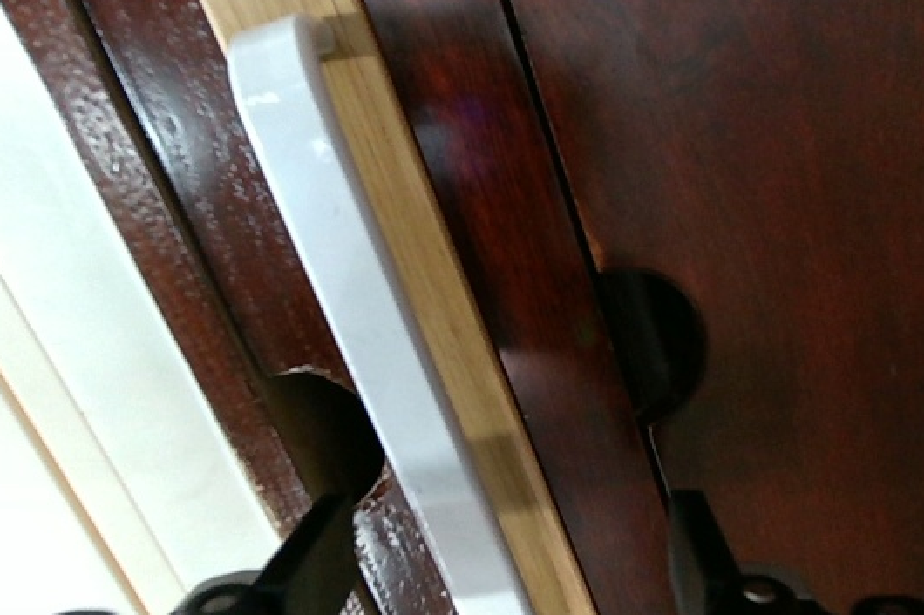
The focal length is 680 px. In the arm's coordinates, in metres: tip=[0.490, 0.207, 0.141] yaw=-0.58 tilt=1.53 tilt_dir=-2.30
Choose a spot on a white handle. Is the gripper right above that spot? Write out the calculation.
White handle: at (340, 255)
Going straight down, the gripper lands at: (782, 390)
Error right in the picture ≈ -0.060 m
Error up in the picture ≈ 0.044 m
Picture right, in the arm's axes = (cos(yaw), sin(yaw)) = (cos(-0.58), sin(-0.58)) = (0.836, -0.548)
Picture up, in the arm's axes = (-sin(yaw), cos(yaw)) = (0.548, 0.836)
Move = error right × picture right + error up × picture up = -0.060 × (0.836, -0.548) + 0.044 × (0.548, 0.836) = (-0.026, 0.070) m
Goal = tip + move = (0.490, 0.207) + (-0.026, 0.070) = (0.464, 0.277) m
Distance to move = √((-0.026)² + 0.070²) = 0.075 m
Lined up (within 0.02 m)? 0.075 ≥ 0.02, so no
